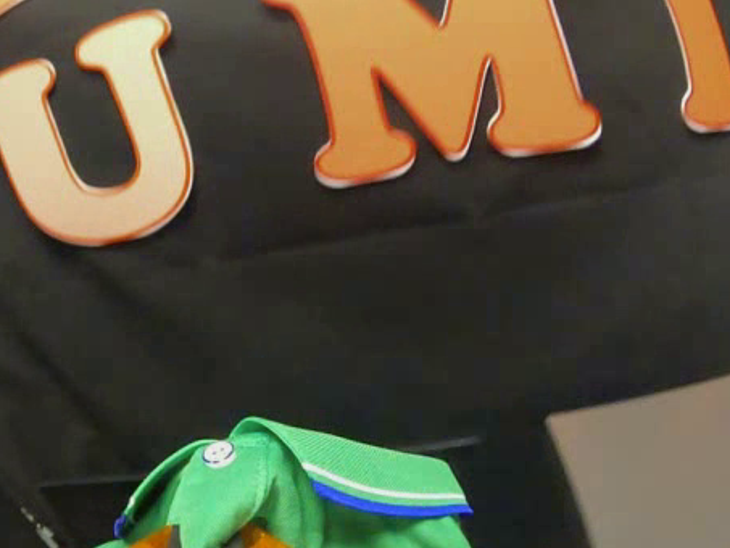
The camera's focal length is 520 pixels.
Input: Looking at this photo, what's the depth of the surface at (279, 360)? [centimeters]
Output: About 71.2 cm.
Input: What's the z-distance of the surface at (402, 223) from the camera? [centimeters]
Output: It's roughly 64.8 cm from the lens.
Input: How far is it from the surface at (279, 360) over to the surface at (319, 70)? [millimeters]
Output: ~443 mm
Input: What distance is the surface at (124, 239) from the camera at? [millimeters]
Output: Around 635 mm.
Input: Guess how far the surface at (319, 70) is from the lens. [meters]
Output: It's about 0.569 m away.
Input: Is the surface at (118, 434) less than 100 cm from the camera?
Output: yes
